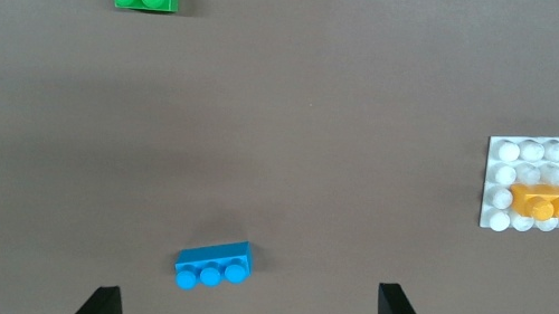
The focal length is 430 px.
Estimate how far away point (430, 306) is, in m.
0.623
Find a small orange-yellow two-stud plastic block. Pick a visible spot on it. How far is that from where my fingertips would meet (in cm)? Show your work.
Where the fingertips would meet: pixel (252, 292), depth ≈ 16.4 cm
Small orange-yellow two-stud plastic block: pixel (542, 201), depth ≈ 54.2 cm
Forward = object depth - fingertip depth = 54.2 - 16.4 = 37.8 cm
Right of the fingertips ≈ 34.2 cm
Down from the fingertips ≈ 3.0 cm
Total distance = √(forward² + right² + down²) = √(37.8² + 34.2² + 3.0²) = 51.1 cm
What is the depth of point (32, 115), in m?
0.550
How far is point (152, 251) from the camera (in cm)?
60.2
